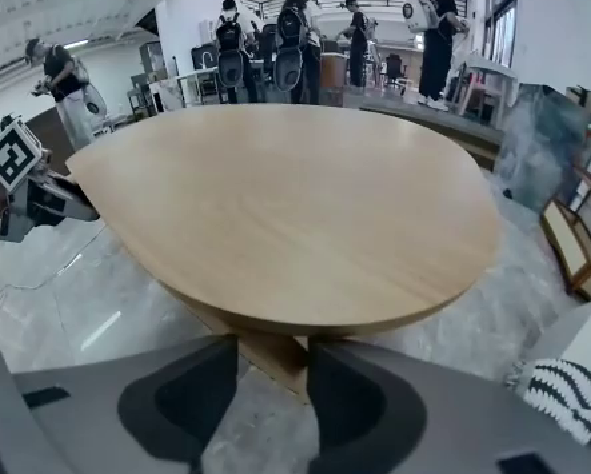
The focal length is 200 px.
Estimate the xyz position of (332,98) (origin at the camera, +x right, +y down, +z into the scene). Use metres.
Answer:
(0.478, -1.648, 2.150)

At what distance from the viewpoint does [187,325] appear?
491 mm

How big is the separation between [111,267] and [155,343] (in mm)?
437

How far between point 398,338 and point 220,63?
3067 millimetres

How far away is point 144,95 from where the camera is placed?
3.38m

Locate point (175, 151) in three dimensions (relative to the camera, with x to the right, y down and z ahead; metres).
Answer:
(-0.160, -0.117, 0.233)

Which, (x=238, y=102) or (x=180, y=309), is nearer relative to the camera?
(x=180, y=309)

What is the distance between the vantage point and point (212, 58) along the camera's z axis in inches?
110.32

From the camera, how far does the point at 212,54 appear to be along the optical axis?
2761 millimetres

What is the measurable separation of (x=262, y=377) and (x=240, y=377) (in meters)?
0.05

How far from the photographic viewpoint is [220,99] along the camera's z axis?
9.679ft

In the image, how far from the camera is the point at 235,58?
192.0 centimetres

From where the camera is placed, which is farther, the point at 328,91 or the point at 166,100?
the point at 166,100

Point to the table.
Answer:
(294,208)

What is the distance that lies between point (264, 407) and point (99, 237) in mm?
1071

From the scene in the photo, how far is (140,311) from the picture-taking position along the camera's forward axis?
503mm

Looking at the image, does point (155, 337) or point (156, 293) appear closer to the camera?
point (155, 337)

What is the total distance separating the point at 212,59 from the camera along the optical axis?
2.82 m
